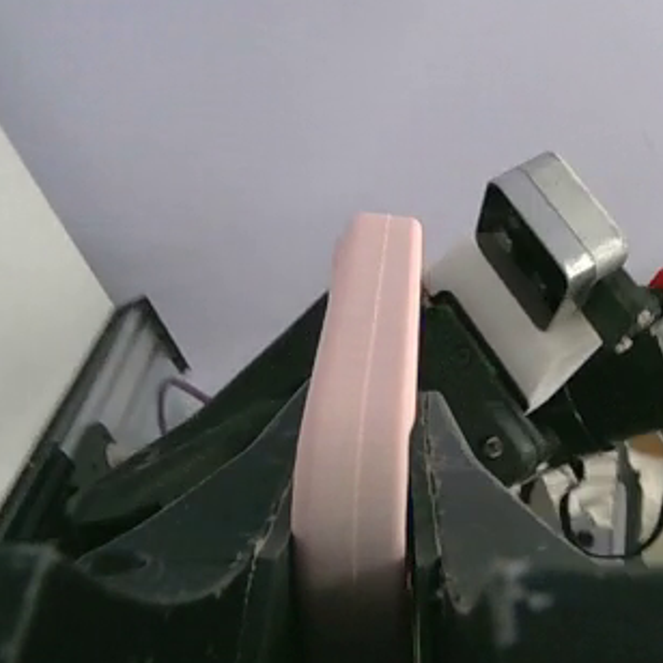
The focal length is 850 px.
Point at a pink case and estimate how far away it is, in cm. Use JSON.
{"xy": [349, 513], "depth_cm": 8.7}
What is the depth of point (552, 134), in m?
0.860
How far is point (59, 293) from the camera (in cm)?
70.7
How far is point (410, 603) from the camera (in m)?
0.084
